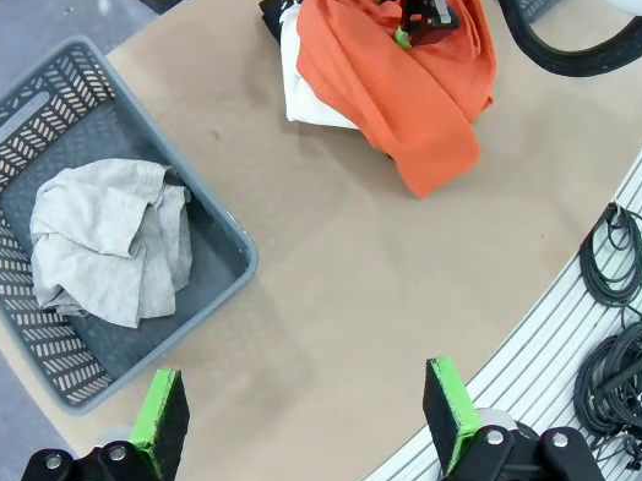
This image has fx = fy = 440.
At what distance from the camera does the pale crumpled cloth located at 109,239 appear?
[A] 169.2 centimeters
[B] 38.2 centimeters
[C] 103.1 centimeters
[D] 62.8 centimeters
B
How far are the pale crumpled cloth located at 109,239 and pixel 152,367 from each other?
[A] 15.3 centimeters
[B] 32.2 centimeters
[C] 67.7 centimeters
A
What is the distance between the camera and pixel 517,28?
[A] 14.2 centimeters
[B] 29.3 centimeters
B
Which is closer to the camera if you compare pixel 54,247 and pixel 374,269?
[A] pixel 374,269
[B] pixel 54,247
B
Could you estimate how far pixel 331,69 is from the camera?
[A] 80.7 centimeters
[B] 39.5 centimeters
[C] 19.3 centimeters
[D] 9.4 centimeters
B
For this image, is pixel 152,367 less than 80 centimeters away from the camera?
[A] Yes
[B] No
A
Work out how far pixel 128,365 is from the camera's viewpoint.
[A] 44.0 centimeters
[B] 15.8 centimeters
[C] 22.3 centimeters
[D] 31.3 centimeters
A
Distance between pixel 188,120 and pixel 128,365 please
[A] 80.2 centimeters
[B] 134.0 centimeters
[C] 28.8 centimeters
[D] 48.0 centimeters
C
